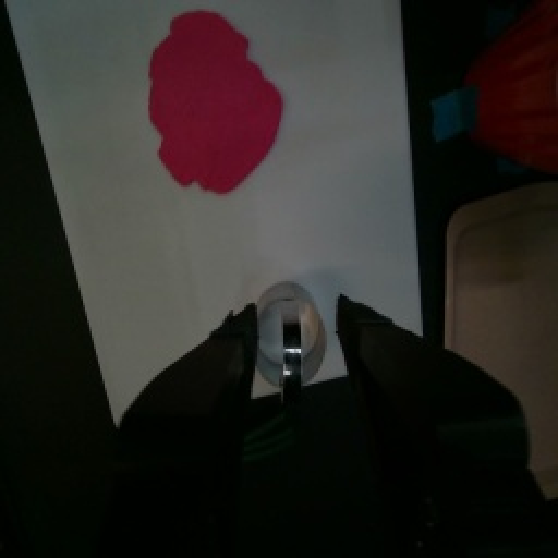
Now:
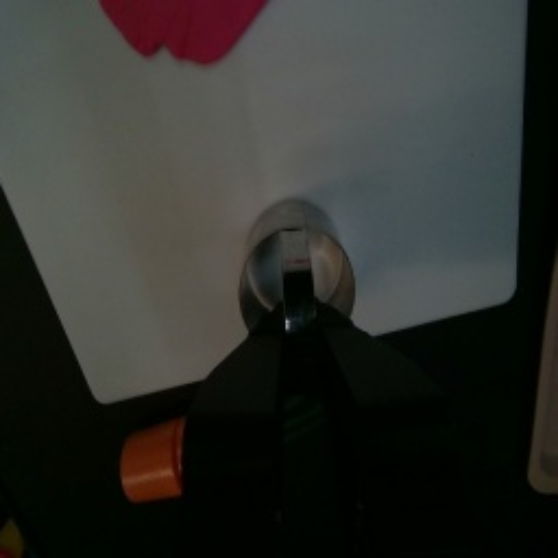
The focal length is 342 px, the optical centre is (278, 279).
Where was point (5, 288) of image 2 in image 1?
[7, 284]
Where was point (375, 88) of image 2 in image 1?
[322, 138]
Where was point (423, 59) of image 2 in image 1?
[356, 121]
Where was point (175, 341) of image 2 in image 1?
[157, 334]
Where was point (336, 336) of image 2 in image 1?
on the gripper
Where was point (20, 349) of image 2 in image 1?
[15, 340]
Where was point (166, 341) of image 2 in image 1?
[150, 334]
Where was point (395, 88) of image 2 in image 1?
[336, 140]
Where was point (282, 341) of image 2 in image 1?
on the gripper
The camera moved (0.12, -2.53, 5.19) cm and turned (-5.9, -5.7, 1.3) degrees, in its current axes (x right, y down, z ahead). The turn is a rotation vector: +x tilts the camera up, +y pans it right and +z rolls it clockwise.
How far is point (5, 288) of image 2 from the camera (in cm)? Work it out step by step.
In image 1: (7, 284)
Lens distortion: small
Without the rotation = (7, 284) rotated by (5.9, 5.7, -1.3) degrees = (58, 255)
Parallax in x = 58 - 5 = 53 px
Pixels from centre = 58 - 278 = -220 px
Depth = (focal length * move right - pixels from centre * move ahead) / parallax = (342 * 0.12 - (-220) * 5.19) / 53 = (41.04 - (-1141.8)) / 53 = 1182.84 / 53 = 22.3 cm
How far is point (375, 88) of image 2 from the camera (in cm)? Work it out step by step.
In image 1: (322, 138)
Lens distortion: small, but non-square pixels can throw off triangulation
Depth by eye: about 18.6 cm
